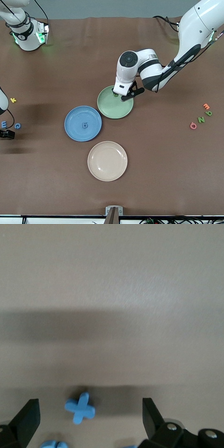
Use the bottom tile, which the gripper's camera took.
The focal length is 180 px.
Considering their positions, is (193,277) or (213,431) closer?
(213,431)

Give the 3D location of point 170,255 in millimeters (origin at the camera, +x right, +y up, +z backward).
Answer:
(51, 70, -160)

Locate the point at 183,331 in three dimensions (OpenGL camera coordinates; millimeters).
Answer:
(66, 4, -170)

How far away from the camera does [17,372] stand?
0.168 meters

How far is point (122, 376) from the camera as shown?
0.173 meters

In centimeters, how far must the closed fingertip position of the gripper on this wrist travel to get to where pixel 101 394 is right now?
1.5

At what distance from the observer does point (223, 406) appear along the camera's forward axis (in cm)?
18.3

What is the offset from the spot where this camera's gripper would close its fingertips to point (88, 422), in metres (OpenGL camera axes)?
(-0.004, -0.026, -0.016)

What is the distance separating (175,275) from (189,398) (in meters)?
0.118

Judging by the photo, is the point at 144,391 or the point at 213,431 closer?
the point at 213,431

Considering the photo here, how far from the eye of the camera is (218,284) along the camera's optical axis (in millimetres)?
166

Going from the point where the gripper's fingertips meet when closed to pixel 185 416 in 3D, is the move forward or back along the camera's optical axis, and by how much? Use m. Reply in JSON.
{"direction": "forward", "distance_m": 0.019}

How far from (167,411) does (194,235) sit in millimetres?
165

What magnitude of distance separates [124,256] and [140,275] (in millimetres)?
22

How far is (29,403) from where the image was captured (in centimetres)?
13.6

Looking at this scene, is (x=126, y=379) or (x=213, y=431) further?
(x=126, y=379)

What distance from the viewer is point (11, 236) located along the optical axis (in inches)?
5.94

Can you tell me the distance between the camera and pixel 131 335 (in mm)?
168

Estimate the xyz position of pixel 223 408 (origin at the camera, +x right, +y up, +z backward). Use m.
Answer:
(0.111, -0.072, -0.183)

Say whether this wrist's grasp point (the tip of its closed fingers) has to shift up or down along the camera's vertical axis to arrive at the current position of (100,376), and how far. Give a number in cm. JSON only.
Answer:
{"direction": "up", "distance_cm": 2.2}

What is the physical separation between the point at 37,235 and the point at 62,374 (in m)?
0.126

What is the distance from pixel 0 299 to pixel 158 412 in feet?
0.527

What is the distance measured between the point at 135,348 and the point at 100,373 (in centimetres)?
4.1

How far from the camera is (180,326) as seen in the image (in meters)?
0.169

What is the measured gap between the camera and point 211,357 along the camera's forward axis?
0.175 meters
